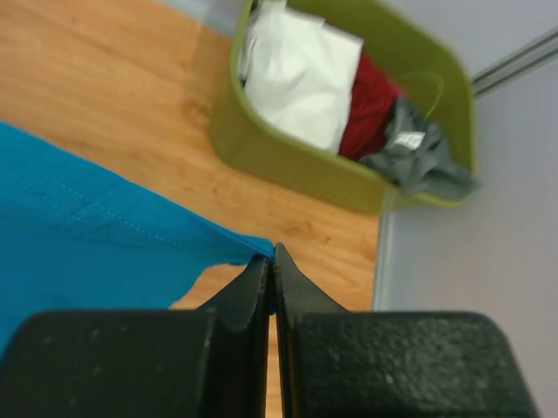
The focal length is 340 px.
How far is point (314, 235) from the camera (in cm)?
54.2
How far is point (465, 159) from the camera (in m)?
0.497
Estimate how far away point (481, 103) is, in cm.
55.8
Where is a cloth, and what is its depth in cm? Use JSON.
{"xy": [415, 158], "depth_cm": 39.3}
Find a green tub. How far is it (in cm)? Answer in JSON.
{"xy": [417, 63], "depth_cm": 55.8}
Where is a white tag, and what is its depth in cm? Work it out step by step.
Position in the image: (410, 139)
Endpoints: (398, 134), (421, 142)
Span in the image = √((421 − 398)² + (142 − 134)²) = 24 px
Actual span ≈ 3.2 cm
Depth = focal length × actual span / span in the image = 340 × 3.2 / 24 = 45.3 cm
